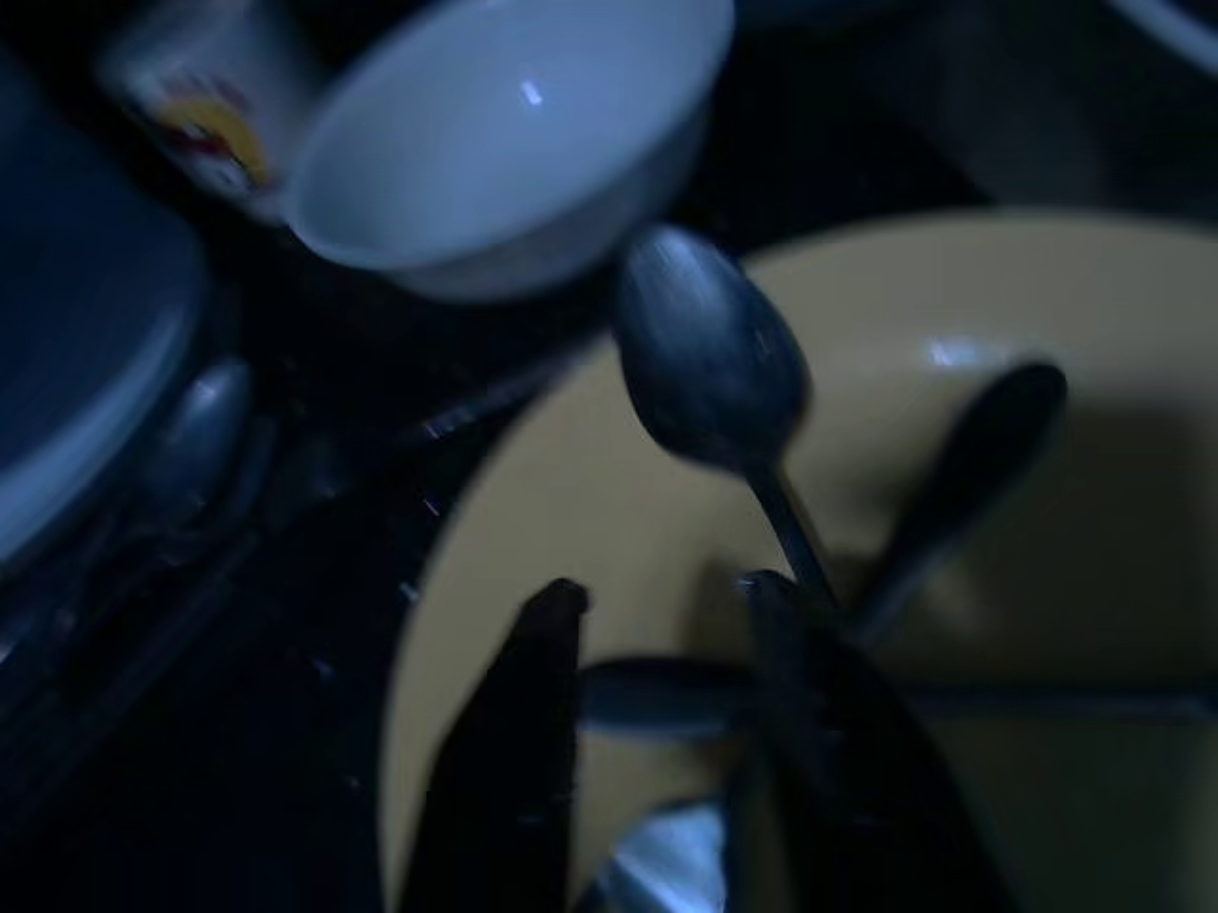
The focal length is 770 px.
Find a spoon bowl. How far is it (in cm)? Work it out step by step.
Position in the image: (710, 371)
Edges: (621, 272), (784, 446)
Size in pixels = √((784 − 621)² + (446 − 272)²) = 238 px
Actual size ≈ 4.7 cm
Depth = focal length × actual size / size in pixels = 770 × 4.7 / 238 = 15.2 cm
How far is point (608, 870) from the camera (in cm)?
14.2
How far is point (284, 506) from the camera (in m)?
0.24
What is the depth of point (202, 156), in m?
0.33
